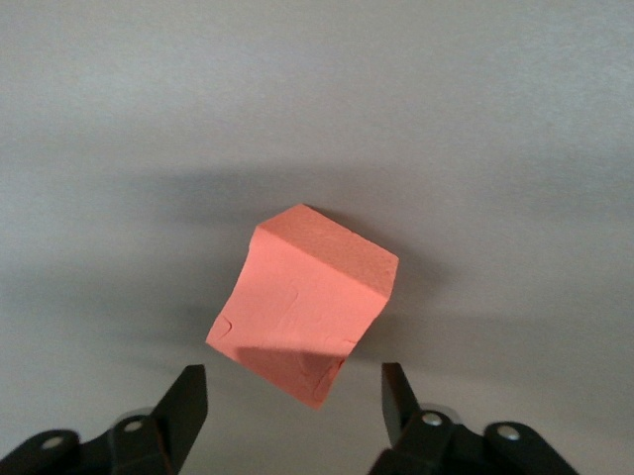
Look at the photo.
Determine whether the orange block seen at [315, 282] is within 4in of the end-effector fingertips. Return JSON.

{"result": true}

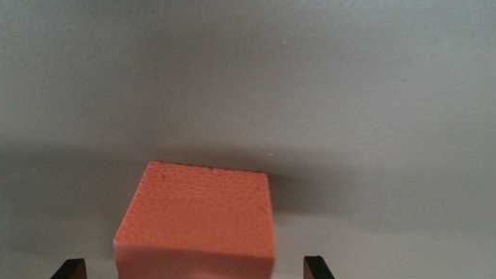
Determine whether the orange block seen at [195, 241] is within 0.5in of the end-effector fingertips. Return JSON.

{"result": false}

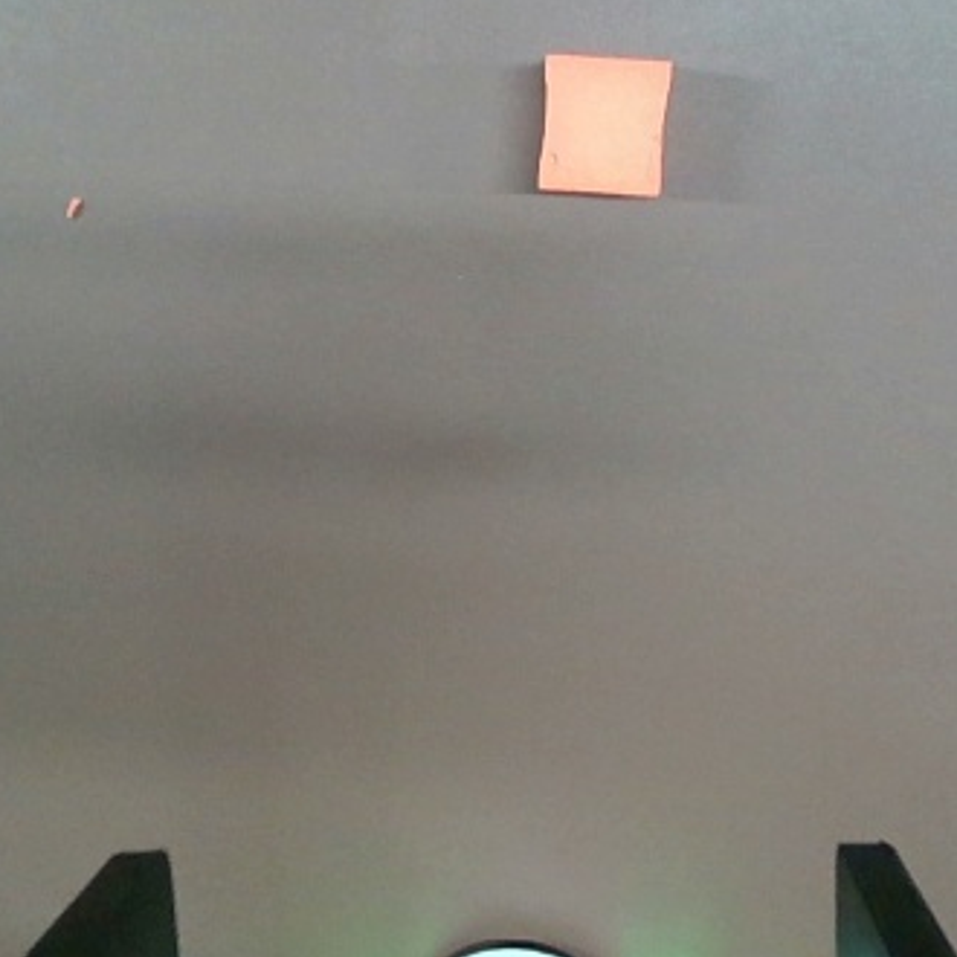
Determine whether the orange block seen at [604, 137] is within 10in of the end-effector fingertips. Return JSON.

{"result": false}

